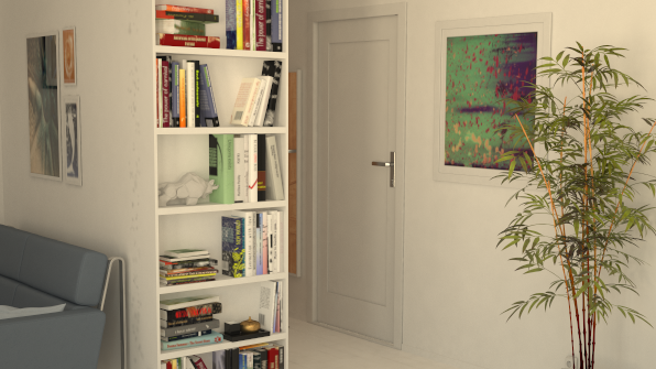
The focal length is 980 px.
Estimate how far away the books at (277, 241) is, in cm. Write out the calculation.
Endpoints: (277, 211), (280, 272)
True size ≈ 30.6 cm
Size in the image = √((280 - 277)² + (272 - 211)²) = 61 px
Depth = focal length · true size / size in the image = 980 · 30.6 / 61 = 491.6 cm
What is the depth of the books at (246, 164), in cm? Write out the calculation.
Endpoints: (245, 134), (245, 203)
True size ≈ 33.3 cm
Size in the image = 203 - 134 = 69 px
Depth = focal length · true size / size in the image = 980 · 33.3 / 69 = 473.0 cm
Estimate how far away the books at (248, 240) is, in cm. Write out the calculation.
Endpoints: (249, 211), (249, 276)
True size ≈ 31.7 cm
Size in the image = 276 - 211 = 65 px
Depth = focal length · true size / size in the image = 980 · 31.7 / 65 = 477.9 cm
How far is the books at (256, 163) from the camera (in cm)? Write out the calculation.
Endpoints: (255, 134), (256, 201)
True size ≈ 32.6 cm
Size in the image = √((256 - 255)² + (201 - 134)²) = 67 px
Depth = focal length · true size / size in the image = 980 · 32.6 / 67 = 476.8 cm
